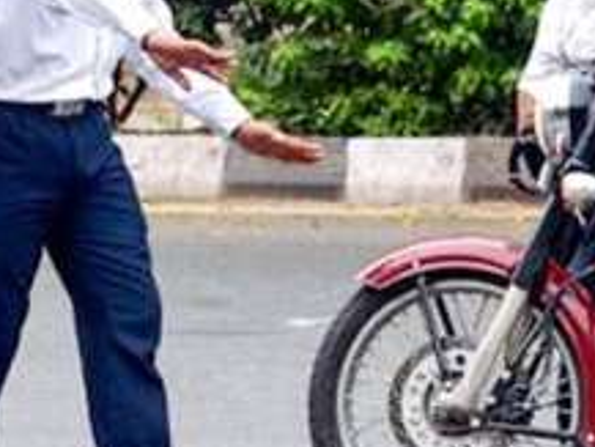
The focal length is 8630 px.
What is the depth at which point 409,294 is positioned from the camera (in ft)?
57.8

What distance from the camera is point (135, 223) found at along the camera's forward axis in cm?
1722

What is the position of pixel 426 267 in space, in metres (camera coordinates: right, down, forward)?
(0.26, 0.09, 17.61)

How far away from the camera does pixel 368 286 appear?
17584 millimetres

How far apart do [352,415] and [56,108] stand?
106 centimetres

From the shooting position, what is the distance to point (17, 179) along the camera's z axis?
17.0 metres

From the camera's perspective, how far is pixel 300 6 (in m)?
34.2

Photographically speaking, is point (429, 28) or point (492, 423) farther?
point (429, 28)

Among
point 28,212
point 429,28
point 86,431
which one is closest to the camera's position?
point 28,212

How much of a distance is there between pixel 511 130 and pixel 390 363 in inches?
660

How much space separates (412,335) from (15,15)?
1254mm

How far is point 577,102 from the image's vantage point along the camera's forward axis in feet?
59.9

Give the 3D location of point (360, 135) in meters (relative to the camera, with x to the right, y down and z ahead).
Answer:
(0.25, -0.35, 34.41)

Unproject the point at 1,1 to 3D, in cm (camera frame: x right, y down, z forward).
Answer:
(-59, -44, 1711)

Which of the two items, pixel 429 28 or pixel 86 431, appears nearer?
pixel 86 431

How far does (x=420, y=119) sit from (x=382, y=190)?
0.78 meters

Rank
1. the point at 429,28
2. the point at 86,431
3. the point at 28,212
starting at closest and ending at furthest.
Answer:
the point at 28,212
the point at 86,431
the point at 429,28

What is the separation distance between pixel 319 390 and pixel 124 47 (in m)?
0.85

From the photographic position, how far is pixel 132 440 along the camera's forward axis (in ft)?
56.0

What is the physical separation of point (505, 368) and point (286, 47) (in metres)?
16.7

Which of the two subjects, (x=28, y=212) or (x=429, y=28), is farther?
(x=429, y=28)

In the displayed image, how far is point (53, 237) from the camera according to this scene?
17.2m

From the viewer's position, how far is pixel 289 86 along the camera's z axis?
34.7 meters
